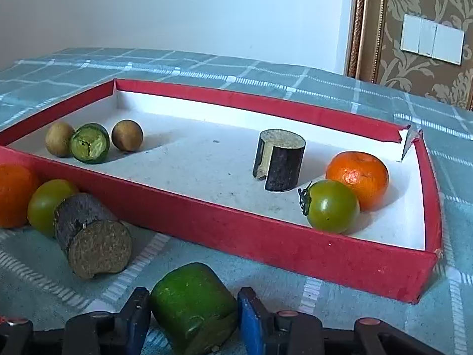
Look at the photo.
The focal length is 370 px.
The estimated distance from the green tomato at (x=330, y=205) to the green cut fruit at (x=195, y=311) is 11.6 cm.
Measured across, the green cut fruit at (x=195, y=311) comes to 2.9 cm.
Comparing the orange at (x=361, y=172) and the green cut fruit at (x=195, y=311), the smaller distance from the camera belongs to the green cut fruit.
